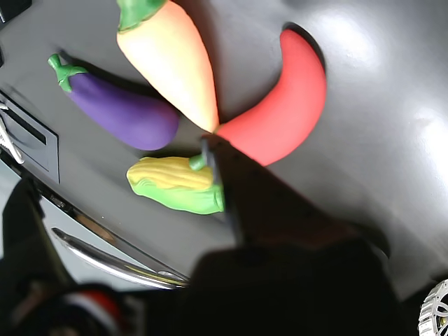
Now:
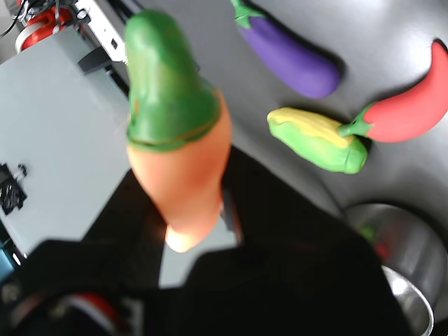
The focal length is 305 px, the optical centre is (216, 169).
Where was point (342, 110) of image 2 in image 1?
[198, 143]
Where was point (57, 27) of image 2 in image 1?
out of view
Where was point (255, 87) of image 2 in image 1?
[109, 141]
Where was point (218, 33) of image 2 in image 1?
[58, 96]
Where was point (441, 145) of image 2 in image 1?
[330, 150]
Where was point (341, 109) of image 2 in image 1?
[197, 143]
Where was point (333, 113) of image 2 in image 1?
[190, 149]
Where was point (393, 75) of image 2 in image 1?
[238, 90]
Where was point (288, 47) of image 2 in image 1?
[110, 102]
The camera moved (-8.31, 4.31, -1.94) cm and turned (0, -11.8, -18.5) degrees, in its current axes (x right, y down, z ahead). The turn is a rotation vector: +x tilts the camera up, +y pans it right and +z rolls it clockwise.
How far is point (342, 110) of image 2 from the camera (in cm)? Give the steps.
Match in image 1: (198, 143)
Lens distortion: too large to triangulate
Depth by eye ≈ 28.4 cm
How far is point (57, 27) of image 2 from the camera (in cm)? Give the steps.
Match in image 1: out of view, so can't triangulate
Depth by eye ≈ 55.5 cm
